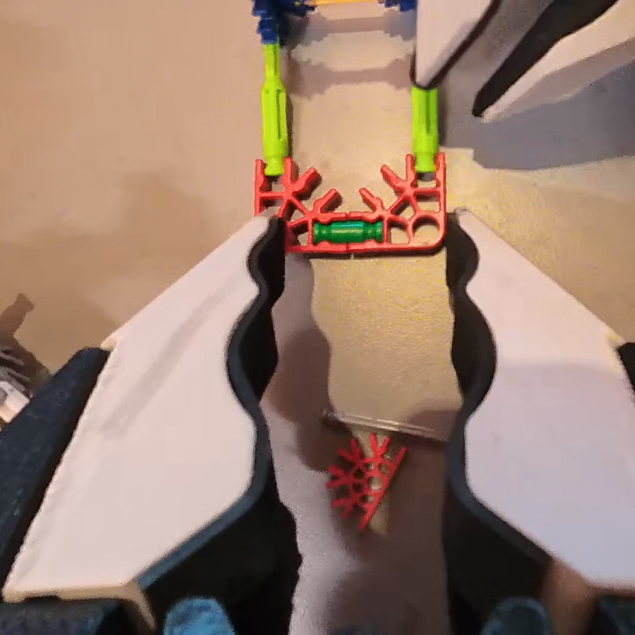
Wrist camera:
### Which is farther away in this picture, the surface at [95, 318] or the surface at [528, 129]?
the surface at [95, 318]

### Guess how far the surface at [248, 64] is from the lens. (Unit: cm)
about 16.2 cm

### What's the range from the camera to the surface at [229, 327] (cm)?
about 9.9 cm

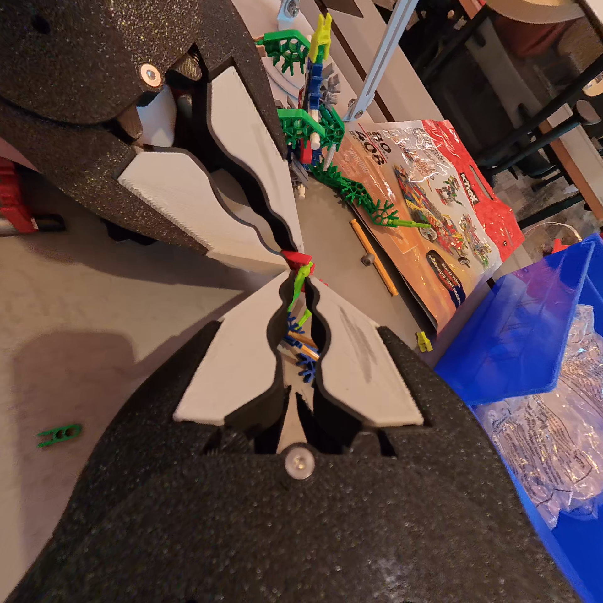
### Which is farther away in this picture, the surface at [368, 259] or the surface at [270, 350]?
the surface at [368, 259]

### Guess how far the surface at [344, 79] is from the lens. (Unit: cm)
about 32.2 cm

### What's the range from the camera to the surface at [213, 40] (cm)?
about 9.4 cm

